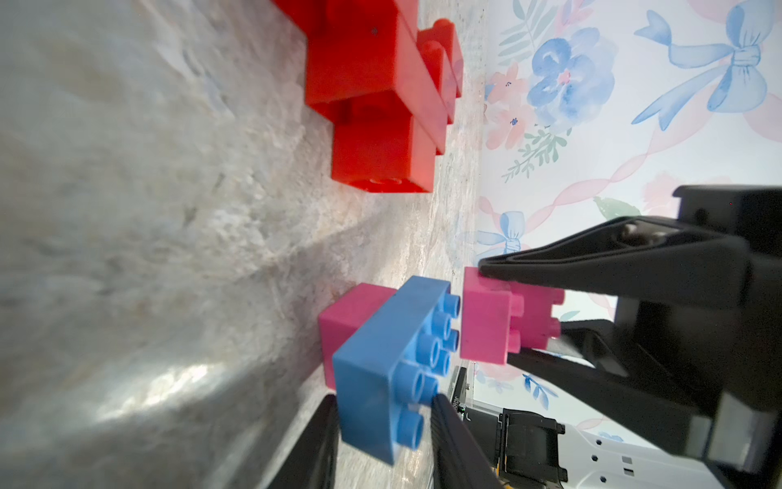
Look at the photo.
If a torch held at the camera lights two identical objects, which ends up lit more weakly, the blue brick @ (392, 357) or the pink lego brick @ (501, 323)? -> the pink lego brick
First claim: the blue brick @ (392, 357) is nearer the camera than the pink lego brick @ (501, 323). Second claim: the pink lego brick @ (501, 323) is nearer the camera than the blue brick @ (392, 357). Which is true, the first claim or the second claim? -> the first claim
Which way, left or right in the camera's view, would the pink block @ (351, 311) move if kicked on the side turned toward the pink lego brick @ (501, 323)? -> left
